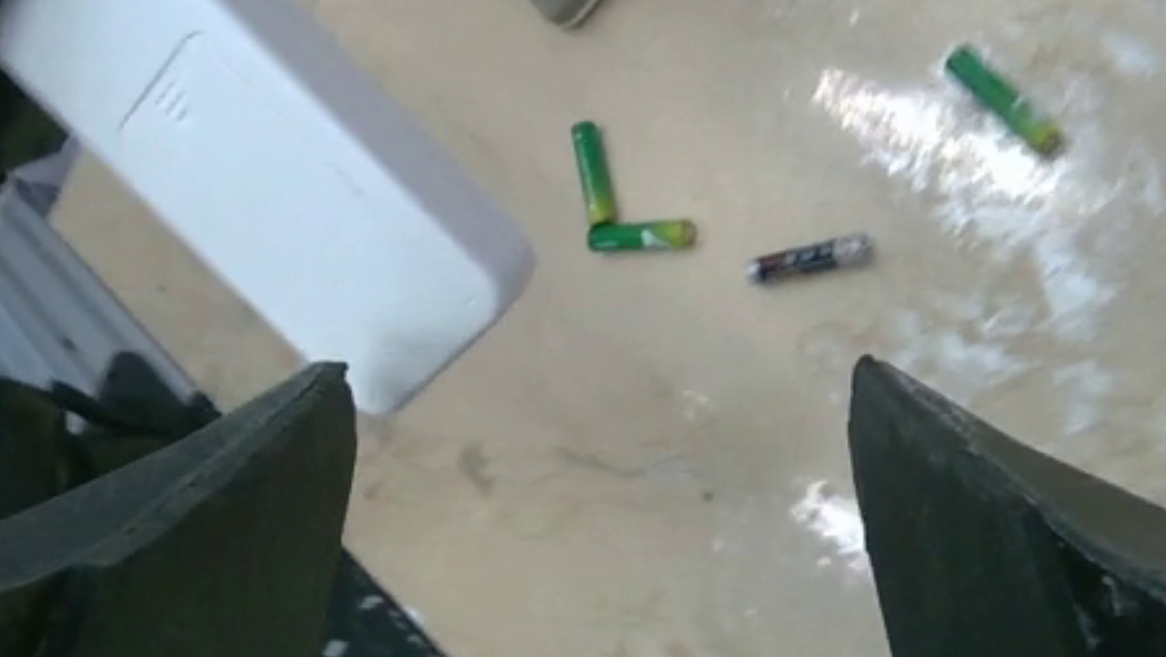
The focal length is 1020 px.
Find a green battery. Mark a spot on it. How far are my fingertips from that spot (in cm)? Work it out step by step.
Where the fingertips would meet: pixel (600, 384), depth ≈ 14.9 cm
Green battery: pixel (965, 65), depth ≈ 32.3 cm
Forward = object depth − fingertip depth = 32.3 − 14.9 = 17.4 cm
Right of the fingertips ≈ 11.5 cm
Down from the fingertips ≈ -8.0 cm
Straight-line distance = √(forward² + right² + down²) = √(17.4² + 11.5² + (-8.0)²) = 22.3 cm
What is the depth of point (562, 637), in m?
0.380
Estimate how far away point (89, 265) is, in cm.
61.6
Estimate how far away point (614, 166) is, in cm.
40.4
